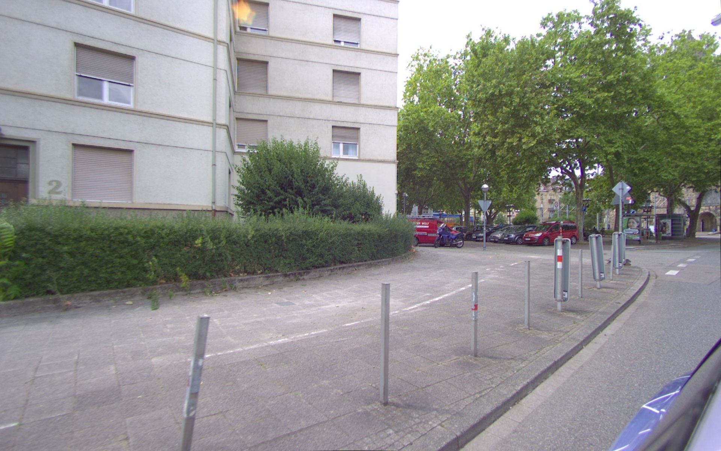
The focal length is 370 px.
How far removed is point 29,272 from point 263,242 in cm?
387

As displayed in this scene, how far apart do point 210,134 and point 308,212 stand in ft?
21.7

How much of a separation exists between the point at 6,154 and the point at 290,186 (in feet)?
27.2

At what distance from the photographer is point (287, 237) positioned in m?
8.52

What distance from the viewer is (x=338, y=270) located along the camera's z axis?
9896 mm

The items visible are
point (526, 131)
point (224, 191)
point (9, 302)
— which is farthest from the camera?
point (526, 131)

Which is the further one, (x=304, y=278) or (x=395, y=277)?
(x=395, y=277)

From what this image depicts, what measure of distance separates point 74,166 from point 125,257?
24.9 ft

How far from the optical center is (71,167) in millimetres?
11356

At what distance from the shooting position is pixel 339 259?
10315 mm

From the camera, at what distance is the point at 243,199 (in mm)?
12392

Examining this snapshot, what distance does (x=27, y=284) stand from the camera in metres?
5.44

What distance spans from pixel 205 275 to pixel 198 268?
0.79ft

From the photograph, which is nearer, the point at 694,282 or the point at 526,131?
the point at 694,282

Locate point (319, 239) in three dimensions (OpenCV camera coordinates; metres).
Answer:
(-0.89, 0.45, 9.27)

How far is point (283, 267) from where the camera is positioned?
28.4 feet

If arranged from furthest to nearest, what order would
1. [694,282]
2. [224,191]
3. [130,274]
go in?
1. [224,191]
2. [694,282]
3. [130,274]

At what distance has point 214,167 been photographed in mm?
13739

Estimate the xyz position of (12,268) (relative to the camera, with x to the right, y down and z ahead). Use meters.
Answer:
(-4.83, 0.65, 5.25)

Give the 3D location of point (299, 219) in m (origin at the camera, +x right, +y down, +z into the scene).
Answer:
(-1.36, -0.03, 8.91)

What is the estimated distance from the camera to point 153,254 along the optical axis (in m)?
6.59

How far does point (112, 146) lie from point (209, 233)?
7.54 metres

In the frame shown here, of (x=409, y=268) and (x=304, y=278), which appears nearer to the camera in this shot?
(x=304, y=278)
